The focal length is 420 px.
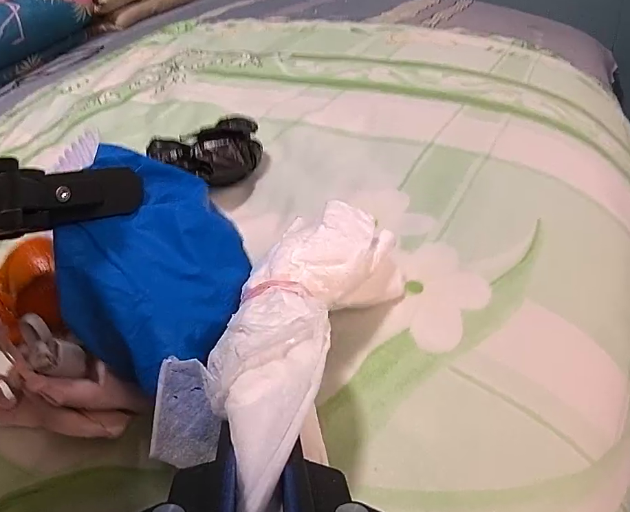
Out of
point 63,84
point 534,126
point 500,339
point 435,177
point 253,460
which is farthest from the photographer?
point 63,84

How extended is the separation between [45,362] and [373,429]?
125 millimetres

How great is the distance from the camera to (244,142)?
0.304 meters

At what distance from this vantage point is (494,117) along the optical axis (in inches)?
12.98

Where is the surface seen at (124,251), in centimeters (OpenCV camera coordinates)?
(-6.6, -0.3, 13.7)

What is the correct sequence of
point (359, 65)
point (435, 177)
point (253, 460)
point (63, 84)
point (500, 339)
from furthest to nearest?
point (63, 84)
point (359, 65)
point (435, 177)
point (500, 339)
point (253, 460)

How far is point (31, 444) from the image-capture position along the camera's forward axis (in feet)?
0.483

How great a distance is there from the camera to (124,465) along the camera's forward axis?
142 millimetres

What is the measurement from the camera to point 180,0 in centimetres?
163.9

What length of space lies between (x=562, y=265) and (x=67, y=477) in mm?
258

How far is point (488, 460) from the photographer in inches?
5.10

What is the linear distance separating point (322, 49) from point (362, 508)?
1.897 feet

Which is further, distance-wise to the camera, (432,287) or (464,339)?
(432,287)

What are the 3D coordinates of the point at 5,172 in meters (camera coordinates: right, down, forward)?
(-0.080, -0.026, 0.088)

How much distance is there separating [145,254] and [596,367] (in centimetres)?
19.5

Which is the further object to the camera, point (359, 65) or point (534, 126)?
point (359, 65)

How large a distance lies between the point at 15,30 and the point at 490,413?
1617 mm

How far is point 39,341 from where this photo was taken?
5.31 inches

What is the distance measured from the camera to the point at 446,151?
0.963 feet

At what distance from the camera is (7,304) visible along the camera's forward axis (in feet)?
0.525

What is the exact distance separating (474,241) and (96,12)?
1.755m

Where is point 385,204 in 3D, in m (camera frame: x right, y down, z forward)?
(0.043, -0.032, 0.257)

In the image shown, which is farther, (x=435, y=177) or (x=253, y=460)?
(x=435, y=177)
